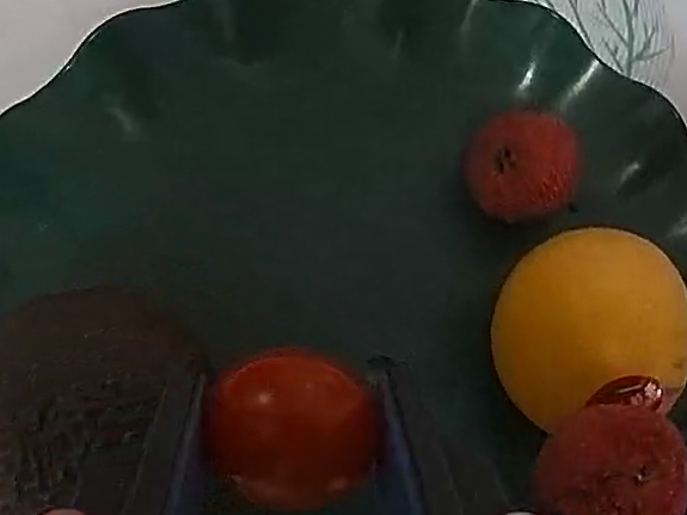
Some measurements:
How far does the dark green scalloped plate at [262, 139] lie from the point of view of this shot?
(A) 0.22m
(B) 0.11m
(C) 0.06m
(A)
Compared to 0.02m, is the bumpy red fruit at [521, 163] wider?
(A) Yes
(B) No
(A)
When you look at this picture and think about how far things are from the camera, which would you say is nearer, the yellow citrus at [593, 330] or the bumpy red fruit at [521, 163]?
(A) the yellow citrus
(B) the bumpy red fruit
(A)
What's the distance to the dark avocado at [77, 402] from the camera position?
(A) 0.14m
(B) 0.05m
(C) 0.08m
(A)
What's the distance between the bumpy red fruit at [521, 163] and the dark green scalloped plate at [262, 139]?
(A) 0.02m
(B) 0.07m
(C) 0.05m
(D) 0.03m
(B)
